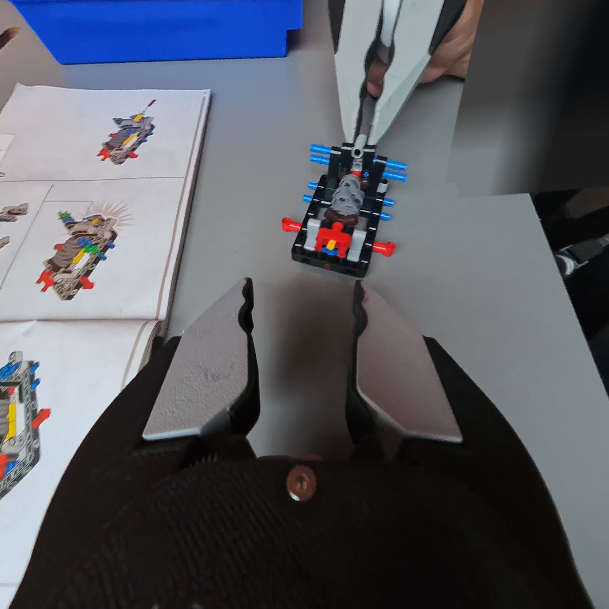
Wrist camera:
Could you check if the surface at column 330, row 286 is closer to the camera than 0.09m?
No
Could you check if the surface at column 519, row 355 is closer to the camera than 0.39m?
Yes
Could you check if the surface at column 266, row 111 is closer to the camera than 0.37m?
Yes
Could you check if the surface at column 162, row 523 is closer to the camera than 0.07m?
Yes
Could you check if the surface at column 572, row 264 is closer to the camera than 0.1m?
No
Could you check if the surface at column 62, row 91 is closer to the camera than 0.11m?
No
How far does the surface at column 389, row 70 lie from the point of view of this shot? No need to be exact.
Along the camera's viewing axis, the surface at column 389, row 70 is 0.17m out.
